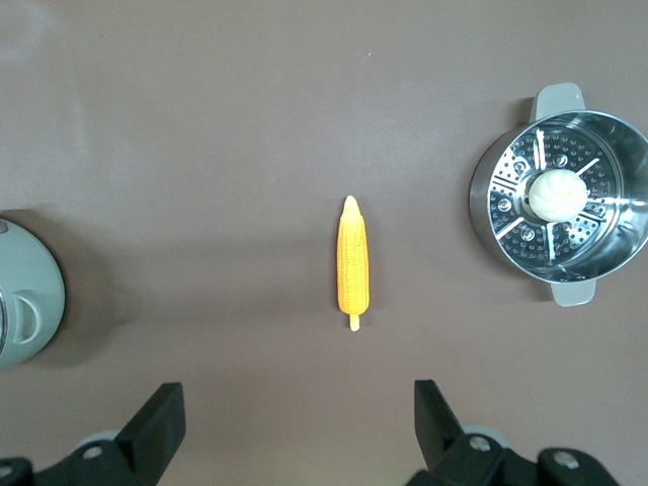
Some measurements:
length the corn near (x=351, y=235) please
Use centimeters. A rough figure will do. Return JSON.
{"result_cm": 21}

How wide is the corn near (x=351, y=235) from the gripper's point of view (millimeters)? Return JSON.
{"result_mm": 47}

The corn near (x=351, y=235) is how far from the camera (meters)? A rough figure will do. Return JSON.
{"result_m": 0.60}

